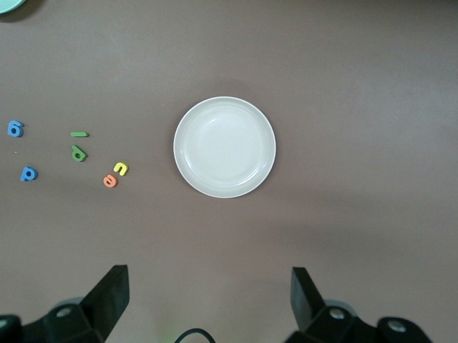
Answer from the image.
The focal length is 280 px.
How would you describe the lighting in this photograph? Soft and fairly even, with faint shadows.
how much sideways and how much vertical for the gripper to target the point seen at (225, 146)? Right 3 millimeters, up 65 millimeters.
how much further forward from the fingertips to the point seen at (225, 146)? 405 millimeters.
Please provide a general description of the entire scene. A plain white plate rests on a smooth greyish-brown surface, with several small colourful letter-shaped pieces scattered to its left. Two black mechanical parts extend into view from the bottom edge, and part of a pale green object is visible in the upper left corner.
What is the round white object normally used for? It is normally used for serving or holding food.
